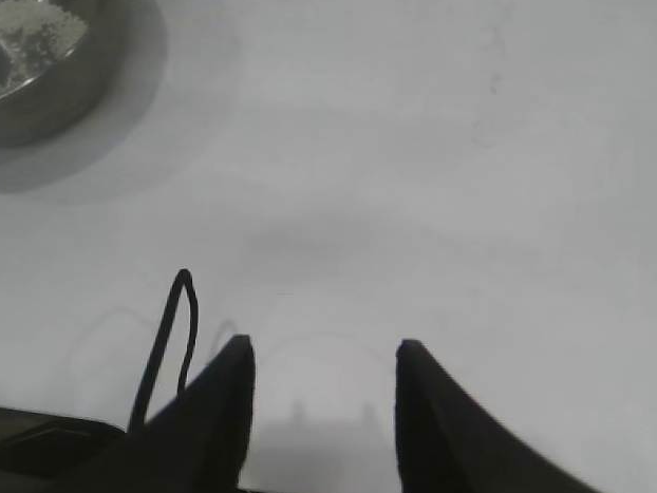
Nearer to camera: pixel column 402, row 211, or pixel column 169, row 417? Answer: Pixel column 169, row 417.
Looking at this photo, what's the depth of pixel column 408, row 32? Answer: Approx. 339 mm.
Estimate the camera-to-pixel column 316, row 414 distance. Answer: Approx. 257 mm.
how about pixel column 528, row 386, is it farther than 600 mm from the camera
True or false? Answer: False.
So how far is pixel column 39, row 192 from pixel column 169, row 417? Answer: Approx. 255 mm.
